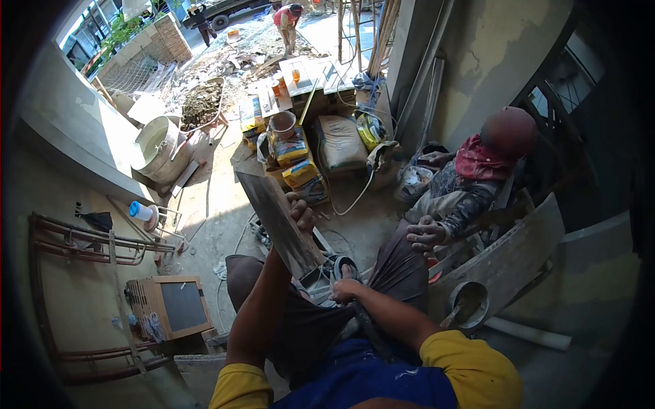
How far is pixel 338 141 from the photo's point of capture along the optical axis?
1.811m

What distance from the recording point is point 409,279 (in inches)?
19.16

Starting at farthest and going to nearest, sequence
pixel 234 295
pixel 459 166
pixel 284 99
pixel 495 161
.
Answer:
pixel 284 99 → pixel 459 166 → pixel 495 161 → pixel 234 295

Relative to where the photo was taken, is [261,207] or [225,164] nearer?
[261,207]

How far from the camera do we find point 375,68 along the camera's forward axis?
6.602ft

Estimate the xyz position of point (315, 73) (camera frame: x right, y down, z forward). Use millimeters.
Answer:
(-117, -1282, 1748)

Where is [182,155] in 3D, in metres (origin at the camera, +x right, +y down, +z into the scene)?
(-1.845, -0.633, 2.139)

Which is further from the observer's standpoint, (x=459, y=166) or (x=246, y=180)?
(x=459, y=166)

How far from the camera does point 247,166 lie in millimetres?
2219

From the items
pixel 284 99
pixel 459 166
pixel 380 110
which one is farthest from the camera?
pixel 380 110

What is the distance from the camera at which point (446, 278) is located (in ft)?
1.939

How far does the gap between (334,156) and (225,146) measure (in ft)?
5.166

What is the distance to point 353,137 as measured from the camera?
182.0 cm

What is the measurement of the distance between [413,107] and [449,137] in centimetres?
42.8

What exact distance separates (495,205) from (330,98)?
88.83 inches

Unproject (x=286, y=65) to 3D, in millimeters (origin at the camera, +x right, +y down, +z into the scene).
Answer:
(-392, -1330, 1641)

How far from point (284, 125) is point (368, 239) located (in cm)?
130.2

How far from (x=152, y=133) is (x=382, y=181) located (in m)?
3.054

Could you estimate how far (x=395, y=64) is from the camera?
58.56 inches

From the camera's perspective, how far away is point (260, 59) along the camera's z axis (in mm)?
2633

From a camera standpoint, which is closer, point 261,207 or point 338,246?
point 261,207

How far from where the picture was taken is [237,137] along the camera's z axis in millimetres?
2373

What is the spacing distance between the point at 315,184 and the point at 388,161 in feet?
2.170
